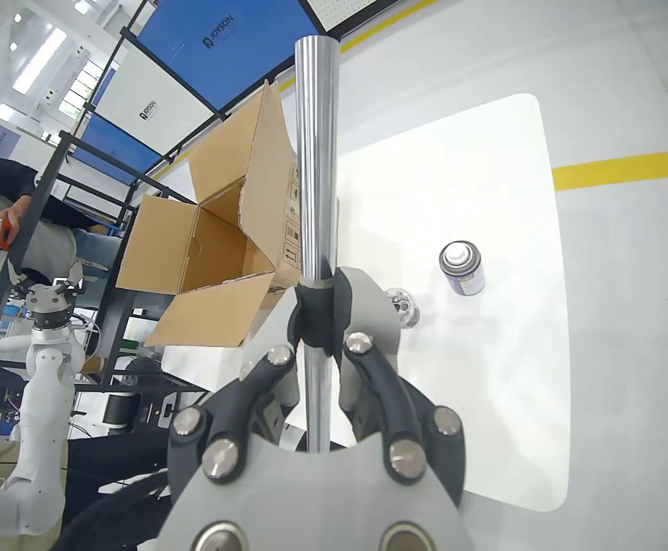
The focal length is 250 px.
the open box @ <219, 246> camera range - 25.0 in.
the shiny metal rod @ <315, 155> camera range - 3.9 in.
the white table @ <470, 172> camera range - 15.9 in.
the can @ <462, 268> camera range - 11.2 in.
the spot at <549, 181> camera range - 13.2 in.
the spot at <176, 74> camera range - 90.1 in.
